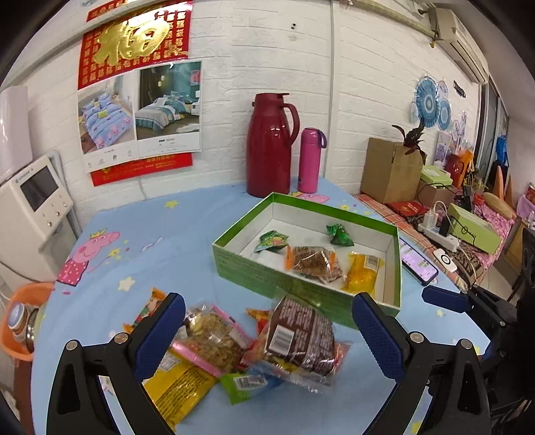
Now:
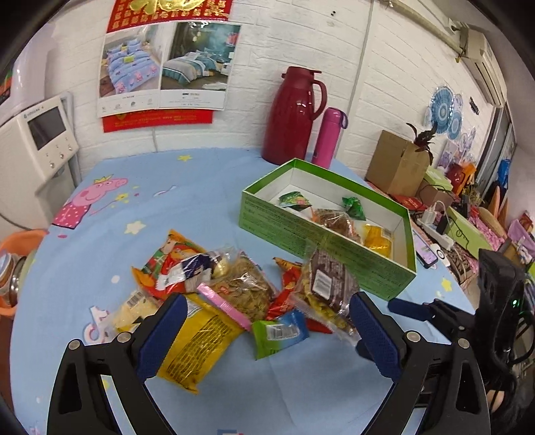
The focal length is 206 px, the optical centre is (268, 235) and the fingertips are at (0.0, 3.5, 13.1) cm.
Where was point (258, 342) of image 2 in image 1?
[230, 391]
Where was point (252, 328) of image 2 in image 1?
[222, 380]
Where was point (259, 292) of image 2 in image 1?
[224, 348]
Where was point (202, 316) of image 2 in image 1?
[178, 369]
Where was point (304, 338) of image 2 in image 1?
[276, 385]
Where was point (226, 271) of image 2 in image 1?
[200, 327]
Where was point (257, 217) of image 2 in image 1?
[231, 267]
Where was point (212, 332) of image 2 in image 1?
[188, 382]
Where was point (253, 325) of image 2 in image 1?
[222, 377]
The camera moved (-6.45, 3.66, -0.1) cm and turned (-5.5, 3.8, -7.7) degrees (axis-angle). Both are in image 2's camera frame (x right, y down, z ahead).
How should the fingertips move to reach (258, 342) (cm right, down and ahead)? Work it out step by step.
Same point in image 1: (230, 391)
Lens distortion: too large to triangulate
Estimated depth: about 18.3 cm
Right of the camera: about -0.9 cm
Down from the camera: about 10.5 cm
Offset = (right, down, depth) - fingertips = (-0.9, 10.5, 18.3) - (0.0, 3.5, 13.1) = (-0.9, 7.0, 5.2) cm
If I closed now, would that point be between the fingertips? no
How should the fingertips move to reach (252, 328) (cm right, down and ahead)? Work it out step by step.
Same point in image 1: (222, 380)
Lens distortion: too large to triangulate
Estimated depth: about 18.2 cm
Right of the camera: about -1.5 cm
Down from the camera: about 8.8 cm
Offset = (right, down, depth) - fingertips = (-1.5, 8.8, 18.2) - (0.0, 3.5, 13.1) = (-1.5, 5.3, 5.1) cm
If I closed now, would that point be between the fingertips? no
